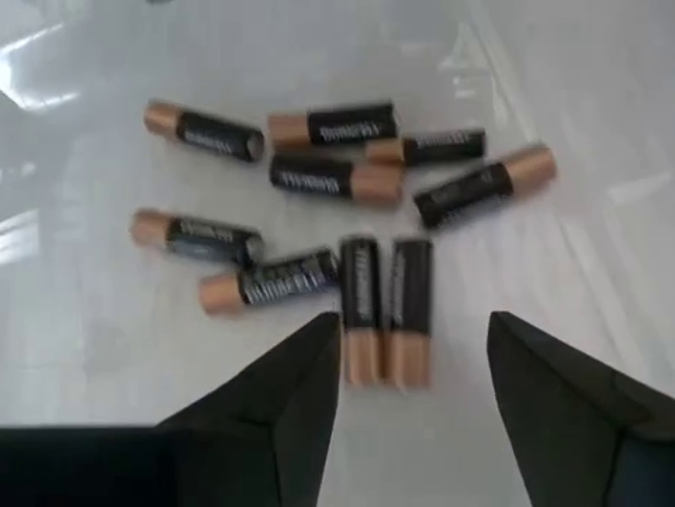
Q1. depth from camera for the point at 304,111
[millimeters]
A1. 187 mm

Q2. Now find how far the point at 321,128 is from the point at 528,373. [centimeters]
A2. 11.8 cm

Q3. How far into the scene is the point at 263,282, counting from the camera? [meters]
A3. 0.159 m

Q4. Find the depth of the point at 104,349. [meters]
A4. 0.181 m

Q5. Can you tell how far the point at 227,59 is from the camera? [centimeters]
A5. 20.4 cm

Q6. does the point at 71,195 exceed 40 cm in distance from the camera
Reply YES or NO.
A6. NO

